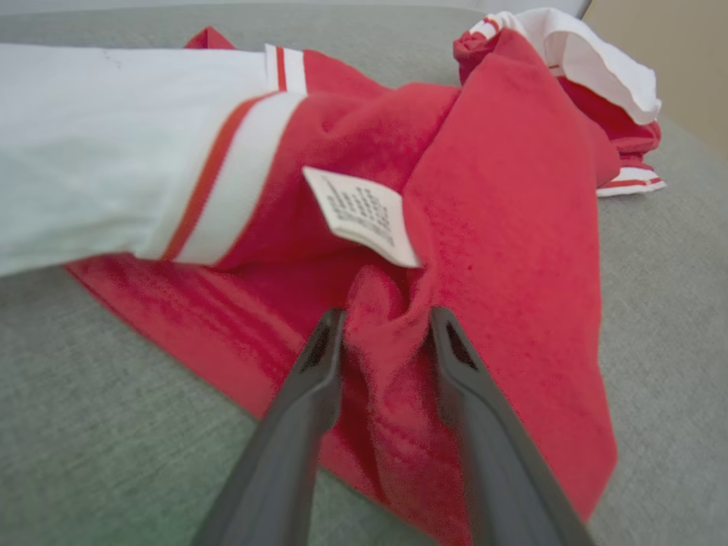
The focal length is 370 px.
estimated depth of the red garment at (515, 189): 4.9 inches.
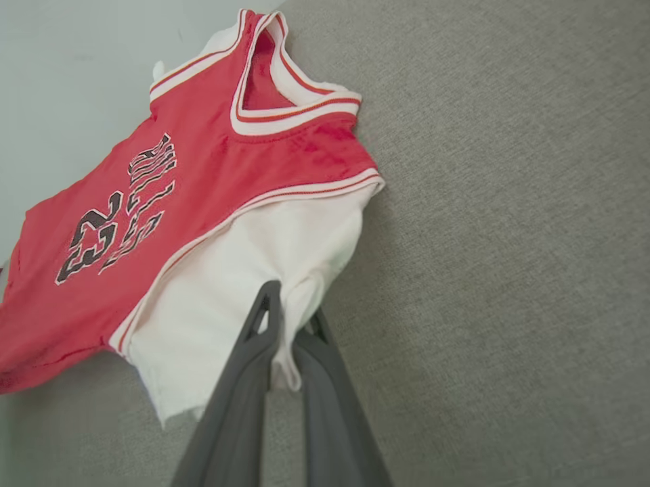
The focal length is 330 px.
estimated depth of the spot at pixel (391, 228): 6.5 inches.
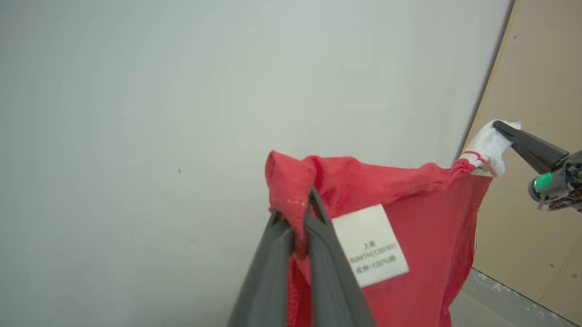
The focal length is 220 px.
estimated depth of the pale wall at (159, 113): 13.9 inches.
